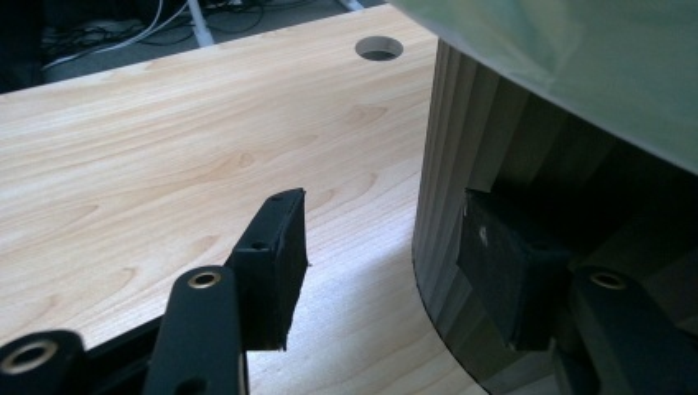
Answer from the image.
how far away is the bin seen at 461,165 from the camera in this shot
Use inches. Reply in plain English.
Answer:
In this image, the depth of the bin seen at 461,165 is roughly 4.5 inches.
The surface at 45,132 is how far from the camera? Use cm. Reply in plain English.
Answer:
The surface at 45,132 sits 29.1 centimetres from the camera.
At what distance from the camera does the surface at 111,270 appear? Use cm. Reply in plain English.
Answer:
The surface at 111,270 is at a depth of 21.5 centimetres.
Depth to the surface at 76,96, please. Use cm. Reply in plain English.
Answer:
In this image, the depth of the surface at 76,96 is roughly 32.0 centimetres.
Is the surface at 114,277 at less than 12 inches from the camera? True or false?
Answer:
True
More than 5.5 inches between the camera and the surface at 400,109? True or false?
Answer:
True
